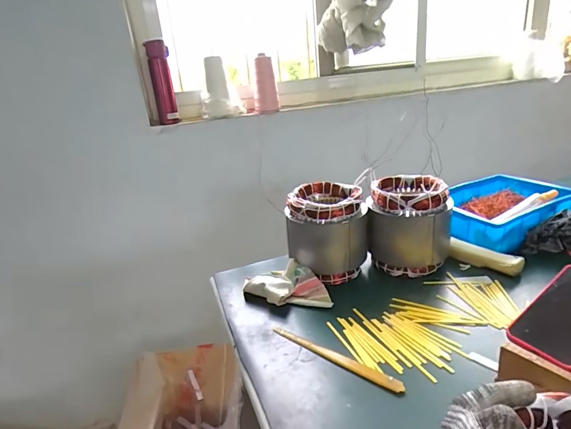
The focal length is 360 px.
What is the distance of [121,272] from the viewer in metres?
1.270

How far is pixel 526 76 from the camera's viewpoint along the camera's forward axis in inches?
53.44

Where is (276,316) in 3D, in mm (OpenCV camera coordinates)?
(-15, 175, 627)

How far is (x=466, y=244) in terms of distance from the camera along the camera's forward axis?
711mm

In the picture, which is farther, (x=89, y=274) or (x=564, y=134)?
(x=564, y=134)

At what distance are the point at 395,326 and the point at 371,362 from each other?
0.087m

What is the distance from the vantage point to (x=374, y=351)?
1.715 feet

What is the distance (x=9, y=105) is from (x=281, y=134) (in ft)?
2.875

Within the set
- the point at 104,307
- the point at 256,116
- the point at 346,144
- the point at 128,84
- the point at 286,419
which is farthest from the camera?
the point at 346,144

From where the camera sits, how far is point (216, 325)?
1.169 metres

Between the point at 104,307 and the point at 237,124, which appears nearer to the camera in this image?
the point at 237,124

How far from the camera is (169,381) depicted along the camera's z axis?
39.48 inches

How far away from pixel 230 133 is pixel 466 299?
784 mm

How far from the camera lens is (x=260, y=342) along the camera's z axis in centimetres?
56.3

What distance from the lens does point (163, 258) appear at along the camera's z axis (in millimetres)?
1264

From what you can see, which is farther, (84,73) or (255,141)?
(255,141)

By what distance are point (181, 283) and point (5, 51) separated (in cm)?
83.4

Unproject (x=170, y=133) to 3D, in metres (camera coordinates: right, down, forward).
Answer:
(-0.328, -0.231, 1.042)

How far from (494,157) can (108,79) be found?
4.768ft

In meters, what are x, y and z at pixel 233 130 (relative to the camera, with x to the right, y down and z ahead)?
(-0.158, -0.253, 1.100)

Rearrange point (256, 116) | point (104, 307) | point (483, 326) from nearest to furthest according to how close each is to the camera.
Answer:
point (483, 326), point (256, 116), point (104, 307)

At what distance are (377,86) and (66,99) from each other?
1.002 meters

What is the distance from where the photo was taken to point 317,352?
1.732 ft
